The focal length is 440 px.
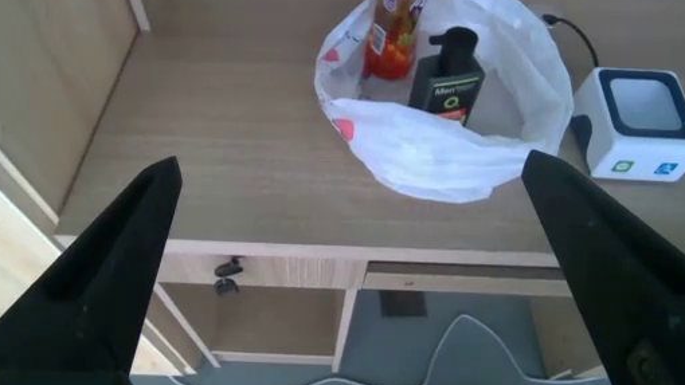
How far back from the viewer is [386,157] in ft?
1.41

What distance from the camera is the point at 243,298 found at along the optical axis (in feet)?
3.17

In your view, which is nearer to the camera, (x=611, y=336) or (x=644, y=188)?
(x=611, y=336)

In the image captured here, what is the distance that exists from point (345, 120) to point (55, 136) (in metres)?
0.29

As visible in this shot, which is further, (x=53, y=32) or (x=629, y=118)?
(x=629, y=118)

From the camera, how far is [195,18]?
61.8 cm

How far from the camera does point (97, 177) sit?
0.46 meters

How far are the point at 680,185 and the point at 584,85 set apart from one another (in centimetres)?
15.0

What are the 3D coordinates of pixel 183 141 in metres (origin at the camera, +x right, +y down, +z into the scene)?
(-0.179, -0.057, 0.492)

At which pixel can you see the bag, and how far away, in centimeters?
[443,158], 42.6 centimeters

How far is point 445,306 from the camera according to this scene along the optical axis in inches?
45.09

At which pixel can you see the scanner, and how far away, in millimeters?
[640, 125], 487 millimeters

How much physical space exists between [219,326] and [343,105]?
669mm

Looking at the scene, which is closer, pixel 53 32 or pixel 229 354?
pixel 53 32

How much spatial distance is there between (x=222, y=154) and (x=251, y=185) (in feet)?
0.18

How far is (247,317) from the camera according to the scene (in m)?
0.94

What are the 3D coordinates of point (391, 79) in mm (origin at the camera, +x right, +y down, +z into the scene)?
(63, -142, 570)

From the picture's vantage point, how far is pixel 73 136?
0.45m

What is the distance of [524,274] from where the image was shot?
20.83 inches
